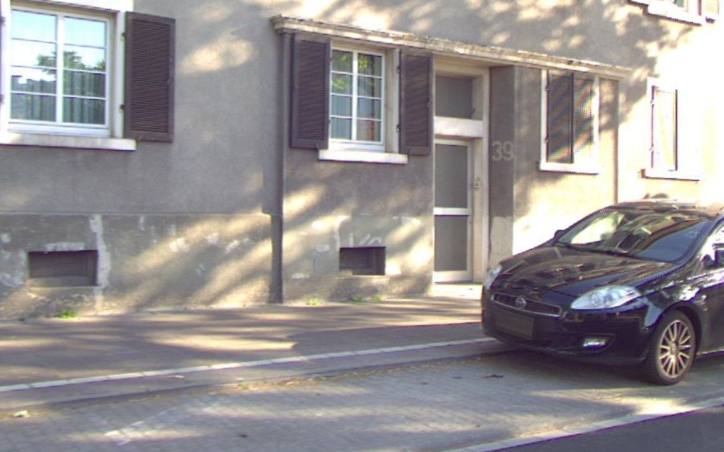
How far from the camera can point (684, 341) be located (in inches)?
292

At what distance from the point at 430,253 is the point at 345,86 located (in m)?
3.11

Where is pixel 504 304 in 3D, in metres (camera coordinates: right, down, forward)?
(1.23, 0.66, 7.37)

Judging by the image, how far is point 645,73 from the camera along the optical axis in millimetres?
15204

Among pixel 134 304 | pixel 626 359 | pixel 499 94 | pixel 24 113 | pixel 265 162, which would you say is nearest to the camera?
pixel 626 359

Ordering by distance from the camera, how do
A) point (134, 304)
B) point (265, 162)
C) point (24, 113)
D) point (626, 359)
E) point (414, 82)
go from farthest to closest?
point (414, 82)
point (265, 162)
point (134, 304)
point (24, 113)
point (626, 359)

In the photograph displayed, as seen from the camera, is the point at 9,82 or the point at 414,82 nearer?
the point at 9,82

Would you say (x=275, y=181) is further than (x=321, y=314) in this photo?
Yes

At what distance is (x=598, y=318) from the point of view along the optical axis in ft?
22.8

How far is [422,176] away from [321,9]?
2.73 m

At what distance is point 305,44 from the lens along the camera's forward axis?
34.6 feet

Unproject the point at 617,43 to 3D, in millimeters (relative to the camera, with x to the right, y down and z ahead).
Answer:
(4398, -3088, 14665)

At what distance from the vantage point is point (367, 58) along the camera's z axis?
12.0 metres

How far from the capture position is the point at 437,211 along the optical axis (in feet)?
42.2

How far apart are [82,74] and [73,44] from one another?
0.36 meters

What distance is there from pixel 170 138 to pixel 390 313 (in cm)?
330

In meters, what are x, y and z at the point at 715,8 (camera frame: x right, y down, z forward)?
(6.81, -4.08, 16.53)

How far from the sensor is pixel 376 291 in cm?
1134

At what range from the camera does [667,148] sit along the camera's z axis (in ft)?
51.2

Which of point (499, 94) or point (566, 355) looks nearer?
point (566, 355)

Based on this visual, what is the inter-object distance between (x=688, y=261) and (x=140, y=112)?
5.98 m

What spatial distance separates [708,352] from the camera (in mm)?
8391

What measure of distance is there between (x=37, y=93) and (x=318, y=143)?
3608mm
